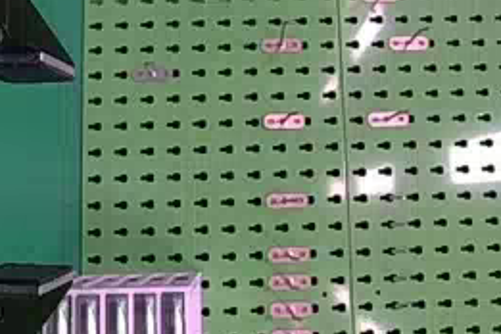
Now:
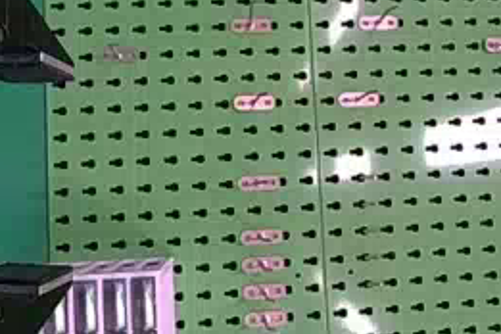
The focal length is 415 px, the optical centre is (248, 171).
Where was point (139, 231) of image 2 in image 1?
[168, 245]
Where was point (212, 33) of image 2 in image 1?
[243, 52]
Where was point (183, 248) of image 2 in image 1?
[211, 264]
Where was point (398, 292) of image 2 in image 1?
[426, 315]
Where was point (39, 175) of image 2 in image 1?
[73, 188]
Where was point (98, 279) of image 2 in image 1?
[129, 293]
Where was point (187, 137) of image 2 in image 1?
[217, 154]
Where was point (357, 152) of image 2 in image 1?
[386, 172]
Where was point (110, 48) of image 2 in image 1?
[144, 67]
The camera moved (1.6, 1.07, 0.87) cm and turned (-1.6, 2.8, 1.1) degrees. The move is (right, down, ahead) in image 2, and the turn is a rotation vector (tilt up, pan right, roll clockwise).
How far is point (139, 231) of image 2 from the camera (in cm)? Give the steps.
Match in image 1: (168, 245)
Lens distortion: small
Without the rotation = (168, 245) rotated by (1.6, -2.8, -1.1) degrees = (149, 236)
Parallax in x = 149 - 139 = 10 px
Pixels from centre = 149 - 248 = -99 px
Depth = (focal length * move right - pixels from centre * move ahead) / parallax = (415 * 1.6 - (-99) * 0.87) / 10 = (664 - (-86.13)) / 10 = 750.13 / 10 = 75.0 cm
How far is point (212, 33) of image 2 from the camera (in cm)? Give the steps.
Match in image 1: (243, 52)
Lens distortion: small
Without the rotation = (243, 52) rotated by (1.6, -2.8, -1.1) degrees = (220, 39)
Parallax in x = 220 - 212 = 8 px, too small to triangulate
Depth: about 78.8 cm
